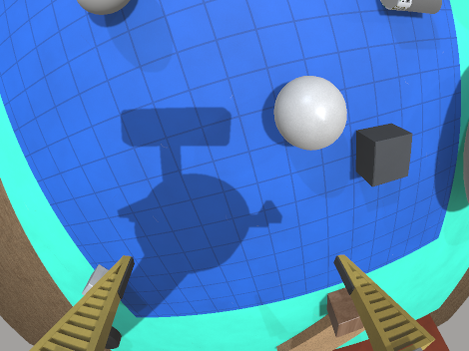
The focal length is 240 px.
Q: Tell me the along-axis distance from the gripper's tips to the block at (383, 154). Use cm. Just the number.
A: 6
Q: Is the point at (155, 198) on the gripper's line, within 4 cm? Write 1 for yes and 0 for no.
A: 0
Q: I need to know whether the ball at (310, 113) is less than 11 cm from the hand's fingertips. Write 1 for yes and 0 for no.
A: 1
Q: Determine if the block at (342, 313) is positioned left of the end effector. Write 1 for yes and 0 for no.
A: 0
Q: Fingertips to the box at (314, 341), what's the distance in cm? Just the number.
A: 32
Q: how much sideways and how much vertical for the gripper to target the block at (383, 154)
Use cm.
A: right 11 and up 3
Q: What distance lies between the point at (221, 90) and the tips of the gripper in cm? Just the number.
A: 11
